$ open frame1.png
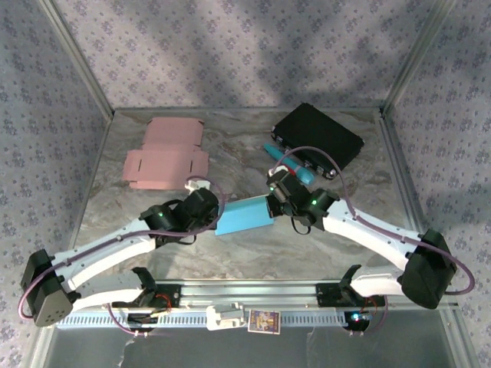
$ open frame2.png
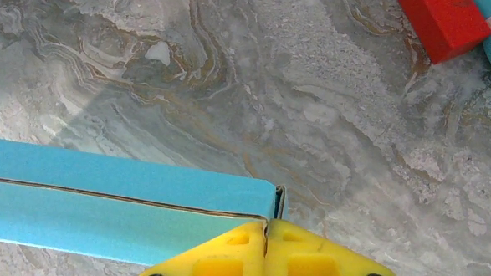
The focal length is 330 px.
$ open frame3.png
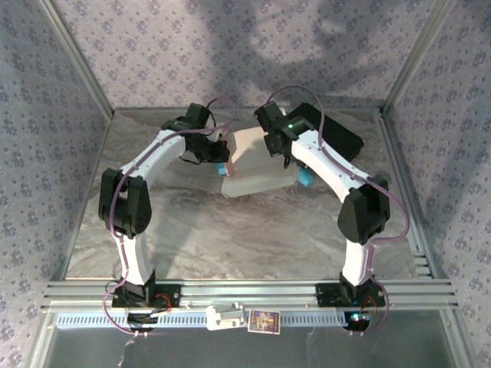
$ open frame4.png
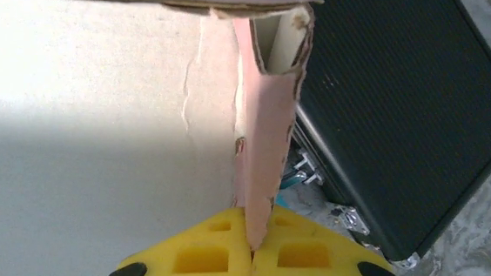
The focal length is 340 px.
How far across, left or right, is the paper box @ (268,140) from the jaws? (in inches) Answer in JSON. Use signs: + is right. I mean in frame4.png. {"right_in": 0.1}
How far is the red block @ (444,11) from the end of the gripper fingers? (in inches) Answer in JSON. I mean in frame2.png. {"value_in": 7.9}
